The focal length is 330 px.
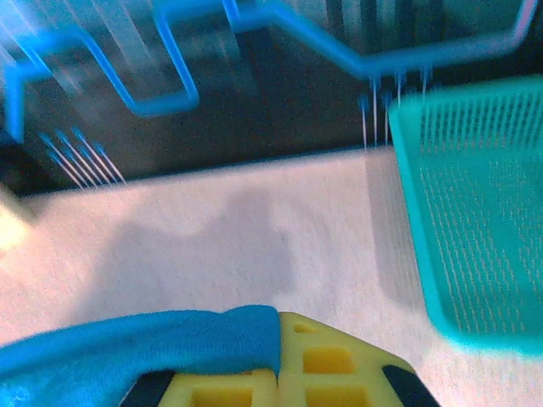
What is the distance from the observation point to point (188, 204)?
60.9 centimetres

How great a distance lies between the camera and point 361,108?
54.0 cm

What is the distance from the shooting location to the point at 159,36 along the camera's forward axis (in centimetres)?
47.0

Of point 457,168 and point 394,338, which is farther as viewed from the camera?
point 457,168

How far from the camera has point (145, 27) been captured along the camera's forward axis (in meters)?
0.461

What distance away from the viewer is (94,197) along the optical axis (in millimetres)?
691

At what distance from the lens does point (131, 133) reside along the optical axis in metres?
0.609

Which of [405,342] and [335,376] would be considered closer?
[335,376]

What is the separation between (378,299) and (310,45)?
1.177 feet

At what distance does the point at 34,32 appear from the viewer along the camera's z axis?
47.5 centimetres

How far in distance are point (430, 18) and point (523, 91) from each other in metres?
0.162

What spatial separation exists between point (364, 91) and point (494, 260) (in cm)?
30.1

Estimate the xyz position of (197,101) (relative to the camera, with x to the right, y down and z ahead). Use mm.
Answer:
(-125, -175, 549)

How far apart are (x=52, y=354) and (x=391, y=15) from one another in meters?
0.497

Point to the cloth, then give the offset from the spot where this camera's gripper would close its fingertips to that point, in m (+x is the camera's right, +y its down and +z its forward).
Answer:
(144, 348), offset (-0.029, -0.004, -0.022)

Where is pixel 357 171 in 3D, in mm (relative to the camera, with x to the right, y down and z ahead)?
(143, -60, 561)

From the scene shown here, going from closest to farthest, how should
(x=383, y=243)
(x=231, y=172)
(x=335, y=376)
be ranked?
(x=335, y=376)
(x=383, y=243)
(x=231, y=172)

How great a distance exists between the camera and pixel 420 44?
455 millimetres
